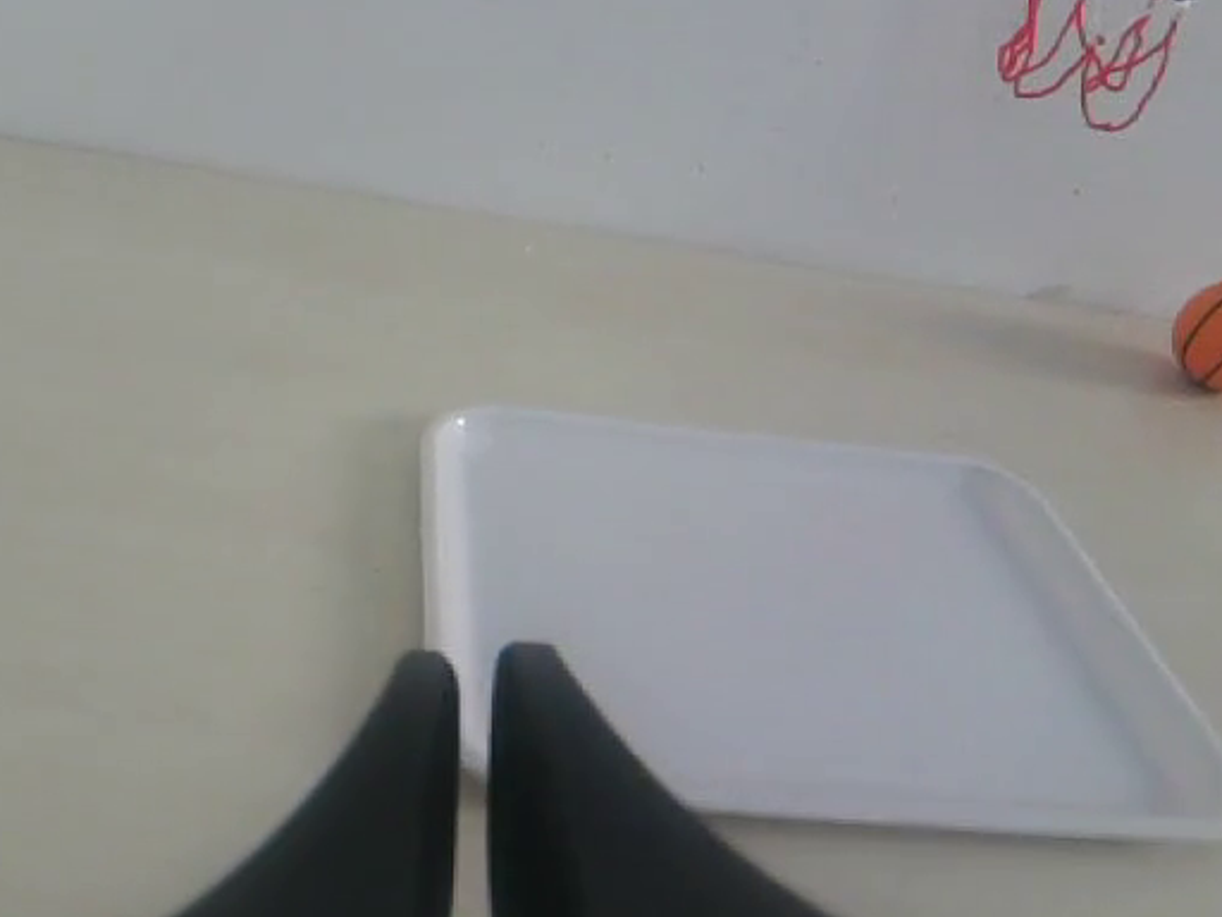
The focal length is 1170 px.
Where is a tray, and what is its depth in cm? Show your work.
Position in the image: (449, 514)
Opposite edges: (423, 589), (1170, 671)
Apparent size = √((1170 - 423)² + (671 - 589)²) = 751 px
Real size ≈ 26.8 cm
Distance from the camera = focal length × real size / apparent size = 1170 × 26.8 / 751 = 41.8 cm
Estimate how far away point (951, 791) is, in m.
0.365
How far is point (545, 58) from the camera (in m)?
0.610
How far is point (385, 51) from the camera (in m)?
0.609
